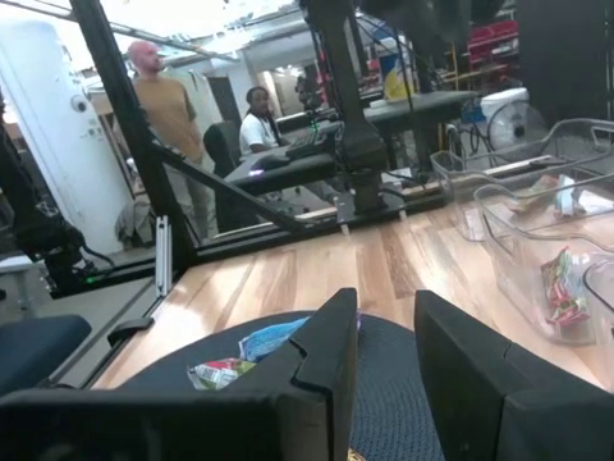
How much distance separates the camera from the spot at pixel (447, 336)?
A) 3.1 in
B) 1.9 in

A

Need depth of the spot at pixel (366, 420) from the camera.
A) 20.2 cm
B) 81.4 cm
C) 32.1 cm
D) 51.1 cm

C

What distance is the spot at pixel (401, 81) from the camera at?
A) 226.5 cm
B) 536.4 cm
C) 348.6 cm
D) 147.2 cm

D

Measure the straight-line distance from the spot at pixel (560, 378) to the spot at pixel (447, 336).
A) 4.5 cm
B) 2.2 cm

B

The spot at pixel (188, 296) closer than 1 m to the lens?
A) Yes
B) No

A

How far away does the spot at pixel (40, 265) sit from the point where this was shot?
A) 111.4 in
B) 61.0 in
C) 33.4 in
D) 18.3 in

C

